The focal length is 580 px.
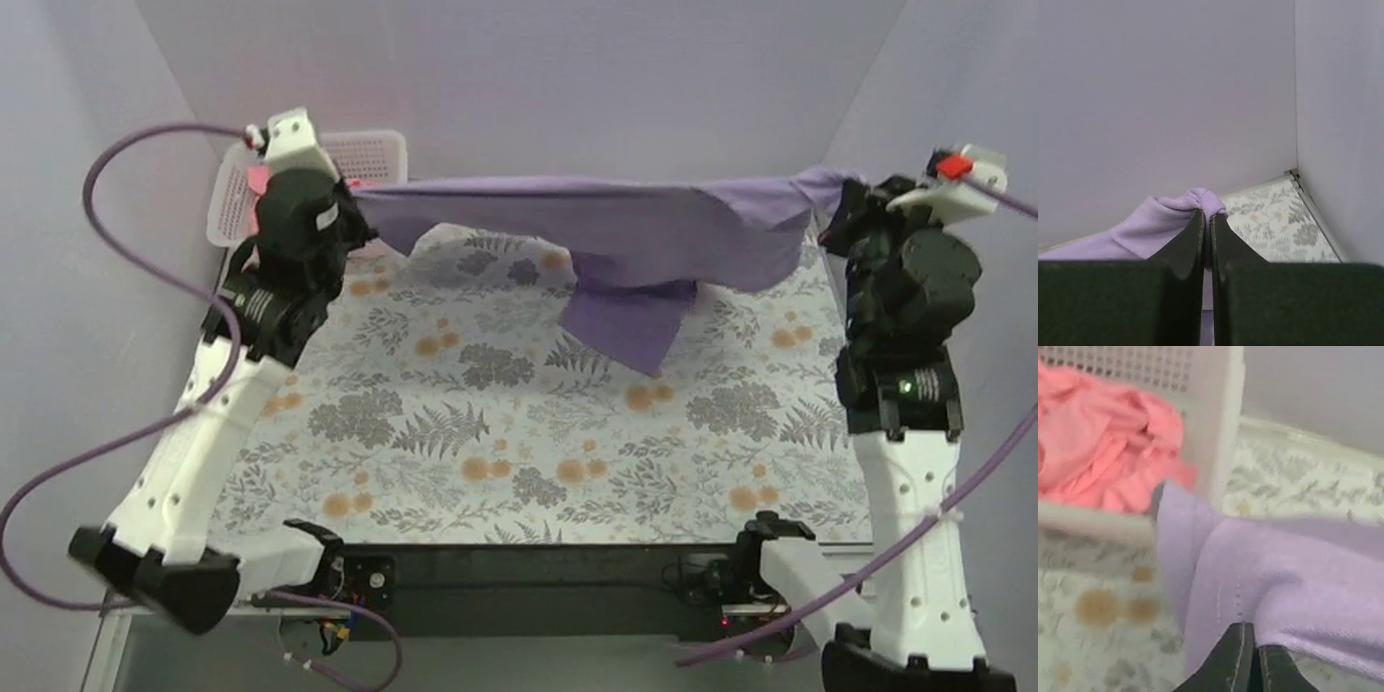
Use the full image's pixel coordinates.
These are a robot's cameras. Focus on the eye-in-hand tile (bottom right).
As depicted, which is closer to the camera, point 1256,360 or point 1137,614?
point 1137,614

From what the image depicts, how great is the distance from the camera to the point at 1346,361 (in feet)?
1.980

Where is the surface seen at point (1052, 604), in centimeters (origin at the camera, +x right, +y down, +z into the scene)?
(-14.4, 7.8, 53.4)

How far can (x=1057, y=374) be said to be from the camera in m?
0.627

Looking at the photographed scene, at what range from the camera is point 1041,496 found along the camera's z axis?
0.563 meters

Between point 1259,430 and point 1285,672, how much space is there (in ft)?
1.928

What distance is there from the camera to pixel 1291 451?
668 mm

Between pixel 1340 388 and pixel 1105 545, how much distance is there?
30.3cm

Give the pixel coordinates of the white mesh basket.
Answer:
(1211,376)

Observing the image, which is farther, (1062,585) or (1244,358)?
(1244,358)

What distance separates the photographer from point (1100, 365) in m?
0.651

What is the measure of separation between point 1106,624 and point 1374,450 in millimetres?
379

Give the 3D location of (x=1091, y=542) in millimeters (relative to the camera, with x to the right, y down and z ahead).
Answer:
(-115, 24, 572)

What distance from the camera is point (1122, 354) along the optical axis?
0.637 m

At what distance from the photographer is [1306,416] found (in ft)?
2.225

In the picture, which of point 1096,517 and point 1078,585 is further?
point 1078,585

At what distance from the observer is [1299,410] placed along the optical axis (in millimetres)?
673

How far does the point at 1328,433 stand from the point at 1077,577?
33.8cm
